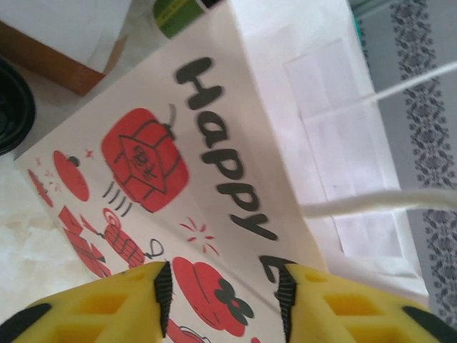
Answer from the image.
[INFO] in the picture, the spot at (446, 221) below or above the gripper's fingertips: above
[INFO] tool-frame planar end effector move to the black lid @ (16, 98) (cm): left by 18 and up by 3
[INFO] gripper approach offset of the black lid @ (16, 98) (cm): 17
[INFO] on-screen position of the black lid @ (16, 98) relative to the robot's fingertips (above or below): above
